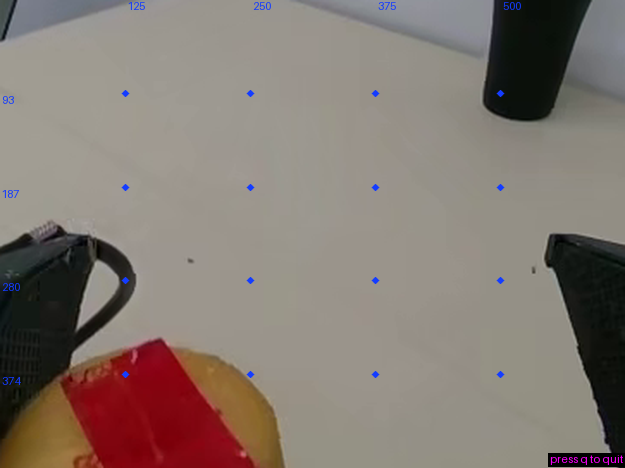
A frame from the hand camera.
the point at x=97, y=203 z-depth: 46.7 cm
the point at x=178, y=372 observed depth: 7.3 cm
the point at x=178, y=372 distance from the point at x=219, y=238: 37.7 cm
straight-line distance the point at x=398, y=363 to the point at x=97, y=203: 23.4 cm
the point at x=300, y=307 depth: 40.0 cm
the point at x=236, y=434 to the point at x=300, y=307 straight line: 32.7 cm
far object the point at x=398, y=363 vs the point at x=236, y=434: the point at x=398, y=363
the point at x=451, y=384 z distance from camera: 36.3 cm
